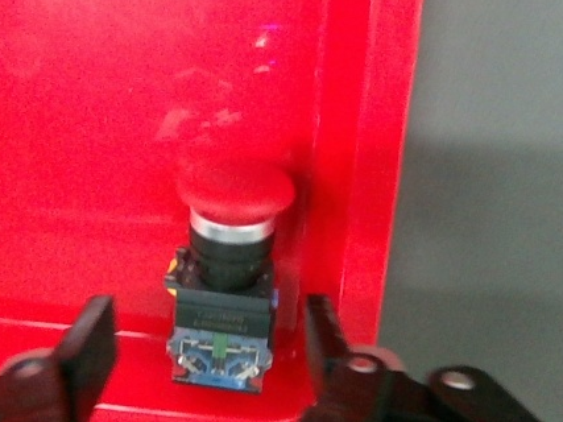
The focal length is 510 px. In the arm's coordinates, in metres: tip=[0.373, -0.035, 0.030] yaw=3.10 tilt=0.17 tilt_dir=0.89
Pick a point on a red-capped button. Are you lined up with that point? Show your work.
Red-capped button: pixel (231, 222)
Where the gripper would land: (216, 320)
Gap right in the image ≈ 0.006 m
Gap up in the image ≈ 0.035 m
Image right, in the arm's axes = (cos(yaw), sin(yaw)) = (cos(3.10), sin(3.10)) = (-0.999, 0.042)
Image up, in the arm's axes = (-sin(yaw), cos(yaw)) = (-0.042, -0.999)
Move = gap right × image right + gap up × image up = 0.006 × (-0.999, 0.042) + 0.035 × (-0.042, -0.999) = (-0.007, -0.035) m
New position = tip + move = (0.373, -0.035) + (-0.007, -0.035) = (0.366, -0.070) m
Length of the move = √((-0.007)² + (-0.035)²) = 0.036 m
Lined up (within 0.02 m)? 0.036 ≥ 0.02, so no
